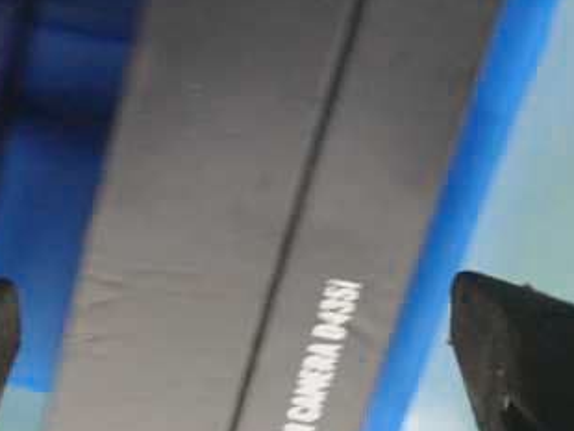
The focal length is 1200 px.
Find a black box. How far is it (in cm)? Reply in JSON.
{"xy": [324, 2], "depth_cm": 17.6}
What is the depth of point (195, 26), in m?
0.179
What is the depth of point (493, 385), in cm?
14.4
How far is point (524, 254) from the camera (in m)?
0.250
